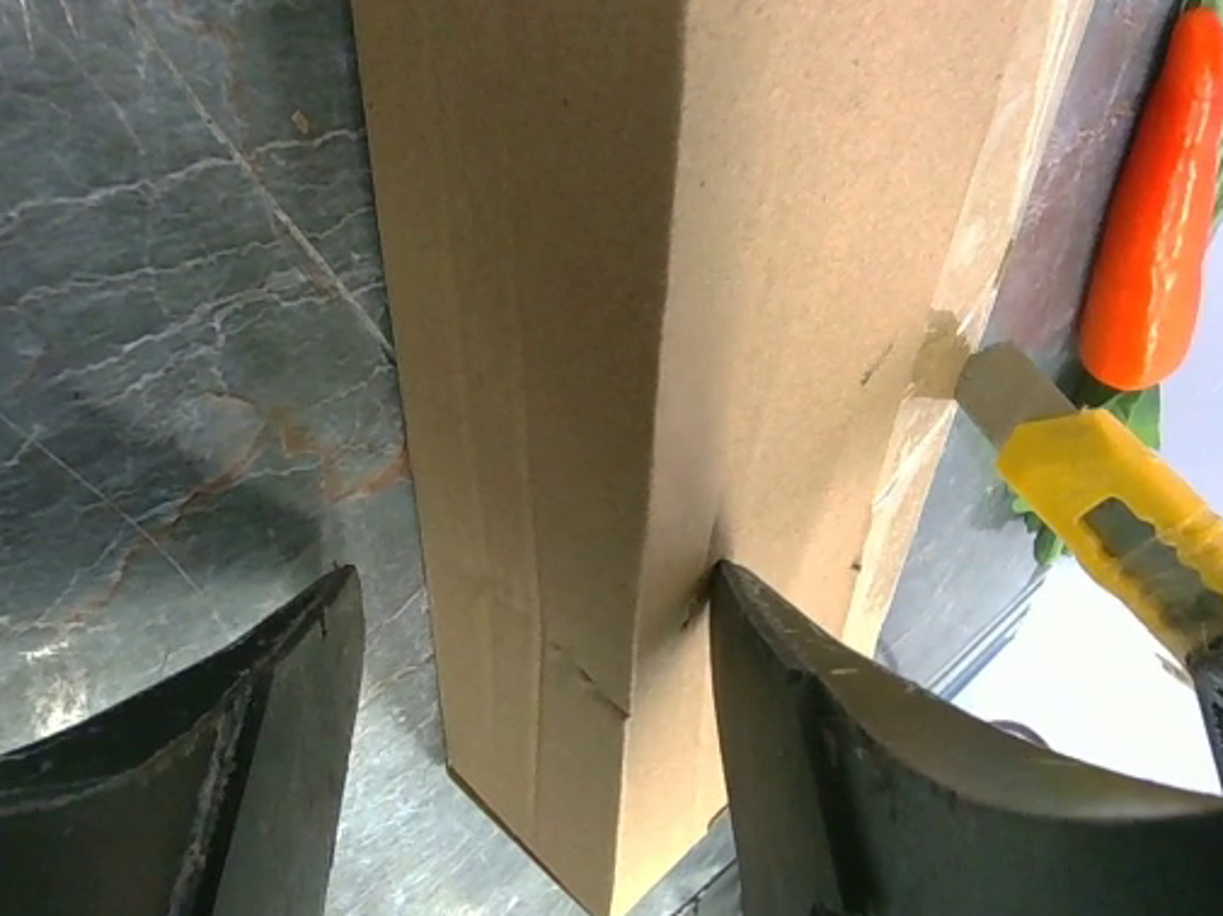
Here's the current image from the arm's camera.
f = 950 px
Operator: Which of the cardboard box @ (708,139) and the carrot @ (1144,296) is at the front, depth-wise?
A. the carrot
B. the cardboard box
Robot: B
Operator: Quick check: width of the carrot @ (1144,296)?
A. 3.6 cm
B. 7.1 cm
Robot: A
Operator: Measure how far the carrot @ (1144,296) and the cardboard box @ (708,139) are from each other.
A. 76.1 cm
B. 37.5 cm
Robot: B
